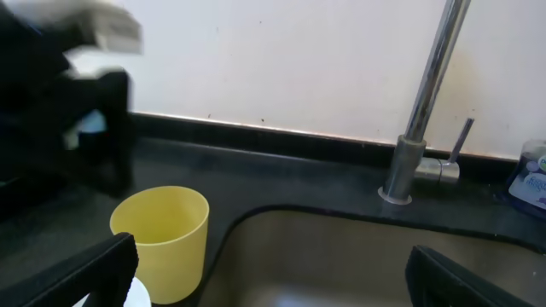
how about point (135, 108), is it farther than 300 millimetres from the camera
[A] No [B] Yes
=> B
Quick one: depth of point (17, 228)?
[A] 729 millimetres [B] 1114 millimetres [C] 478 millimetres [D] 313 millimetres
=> D
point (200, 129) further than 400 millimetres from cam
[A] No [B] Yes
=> B
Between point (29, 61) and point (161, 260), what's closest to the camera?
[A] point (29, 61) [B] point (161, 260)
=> A
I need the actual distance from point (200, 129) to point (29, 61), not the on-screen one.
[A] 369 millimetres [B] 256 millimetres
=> A
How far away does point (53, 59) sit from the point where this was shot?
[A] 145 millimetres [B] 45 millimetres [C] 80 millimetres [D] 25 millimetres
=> A
